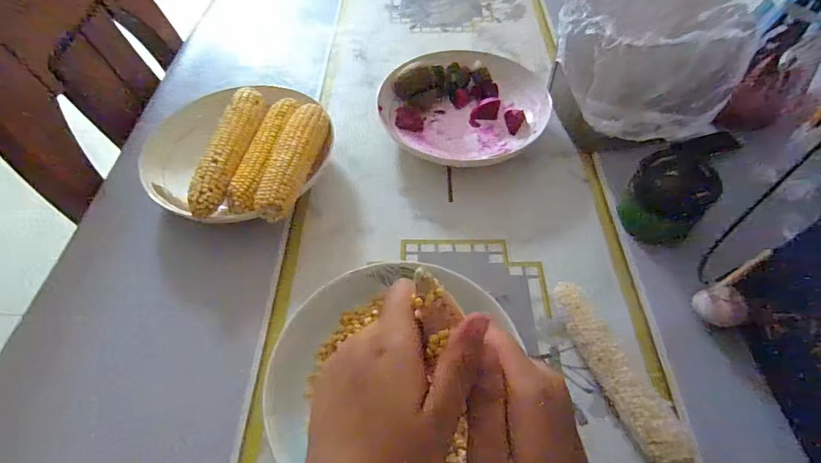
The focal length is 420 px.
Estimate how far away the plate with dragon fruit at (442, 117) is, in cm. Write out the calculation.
Edges: (376, 108), (552, 108)
Actual size ≈ 22.1 cm
Size in the image = 552 − 376 = 176 px
Distance = focal length × actual size / size in the image = 420 × 22.1 / 176 = 52.7 cm
